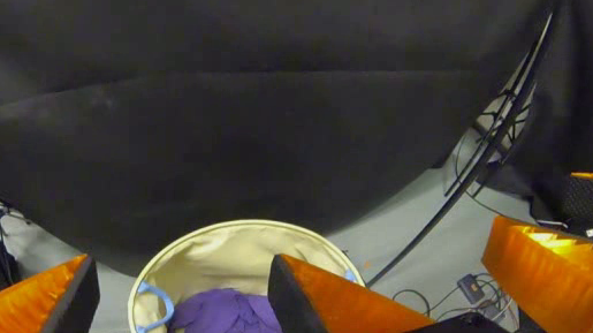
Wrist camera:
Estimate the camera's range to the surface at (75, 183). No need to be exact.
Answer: 61 cm
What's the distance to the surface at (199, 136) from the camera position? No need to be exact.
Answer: 64 cm
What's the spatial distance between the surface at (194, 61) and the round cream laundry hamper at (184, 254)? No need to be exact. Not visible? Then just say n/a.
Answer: 36 cm
